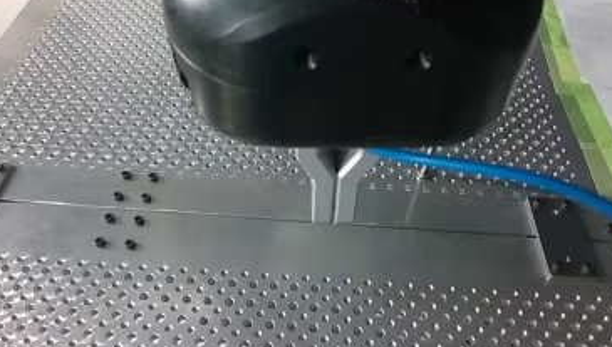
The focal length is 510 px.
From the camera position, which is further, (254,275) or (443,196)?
(443,196)

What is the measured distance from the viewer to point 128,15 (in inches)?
30.86

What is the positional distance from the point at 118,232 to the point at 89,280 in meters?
0.058

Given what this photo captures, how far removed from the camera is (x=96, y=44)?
73.3 cm

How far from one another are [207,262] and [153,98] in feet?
0.872

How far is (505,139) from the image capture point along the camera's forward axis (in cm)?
63.2

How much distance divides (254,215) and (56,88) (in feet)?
1.109

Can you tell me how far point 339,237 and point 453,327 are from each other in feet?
0.455

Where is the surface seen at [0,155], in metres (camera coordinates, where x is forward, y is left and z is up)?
(0.585, 0.352, 0.021)

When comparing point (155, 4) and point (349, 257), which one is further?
point (155, 4)

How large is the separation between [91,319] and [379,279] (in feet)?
0.888

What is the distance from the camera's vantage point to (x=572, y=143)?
63.2 centimetres

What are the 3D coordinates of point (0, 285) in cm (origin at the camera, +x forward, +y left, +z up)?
(47.6, 28.8, -10.6)

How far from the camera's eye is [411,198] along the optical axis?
0.565 metres

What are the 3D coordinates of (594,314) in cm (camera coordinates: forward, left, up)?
(48.1, -27.0, -13.2)

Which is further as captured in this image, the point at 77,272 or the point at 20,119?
the point at 20,119

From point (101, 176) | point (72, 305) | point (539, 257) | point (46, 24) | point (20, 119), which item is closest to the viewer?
point (72, 305)

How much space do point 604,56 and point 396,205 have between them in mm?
449

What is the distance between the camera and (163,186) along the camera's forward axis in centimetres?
56.4

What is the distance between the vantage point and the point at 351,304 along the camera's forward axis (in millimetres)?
477

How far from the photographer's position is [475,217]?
552mm

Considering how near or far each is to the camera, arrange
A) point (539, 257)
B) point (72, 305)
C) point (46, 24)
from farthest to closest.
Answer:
point (46, 24) > point (539, 257) > point (72, 305)

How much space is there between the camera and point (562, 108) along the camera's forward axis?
0.676 metres
